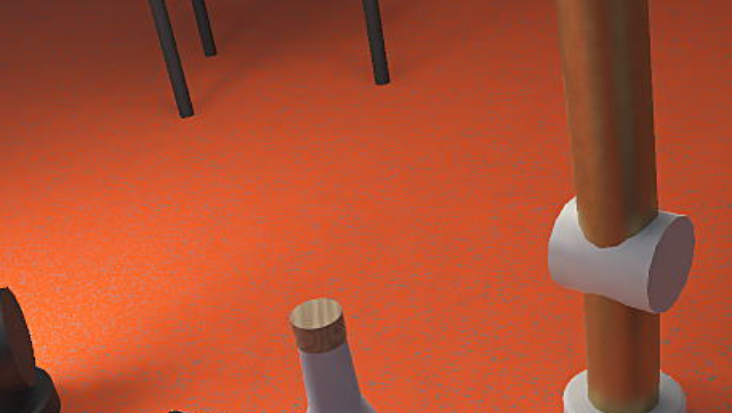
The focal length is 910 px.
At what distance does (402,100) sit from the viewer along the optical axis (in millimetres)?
1634

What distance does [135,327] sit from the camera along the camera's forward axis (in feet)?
3.587

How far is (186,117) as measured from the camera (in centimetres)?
173.7

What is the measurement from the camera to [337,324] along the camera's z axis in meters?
0.499

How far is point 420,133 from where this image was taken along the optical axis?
1.487 meters

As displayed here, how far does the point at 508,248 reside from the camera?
1.124 m

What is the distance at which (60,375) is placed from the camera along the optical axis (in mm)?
1025

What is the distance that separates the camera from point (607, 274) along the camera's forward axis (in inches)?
27.82
